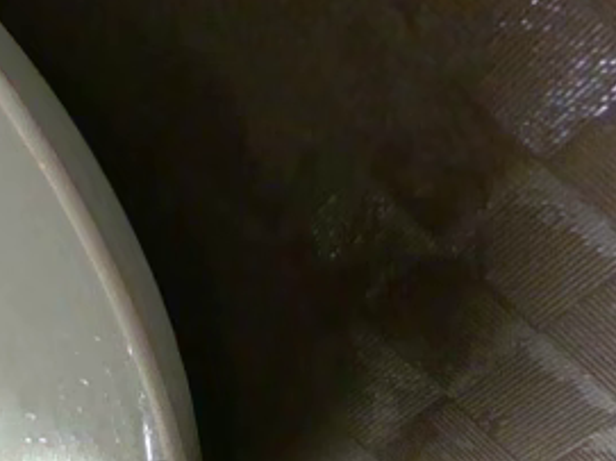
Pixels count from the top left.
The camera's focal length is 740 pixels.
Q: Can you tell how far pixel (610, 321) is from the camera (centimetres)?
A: 8.1 centimetres
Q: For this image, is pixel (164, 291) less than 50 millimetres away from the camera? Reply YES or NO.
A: NO
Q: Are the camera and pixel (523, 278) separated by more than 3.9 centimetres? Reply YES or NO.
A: YES
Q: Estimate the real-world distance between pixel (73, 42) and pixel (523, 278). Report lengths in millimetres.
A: 57 millimetres
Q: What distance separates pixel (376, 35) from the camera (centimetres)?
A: 7.7 centimetres
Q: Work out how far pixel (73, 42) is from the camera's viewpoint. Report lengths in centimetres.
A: 8.5 centimetres
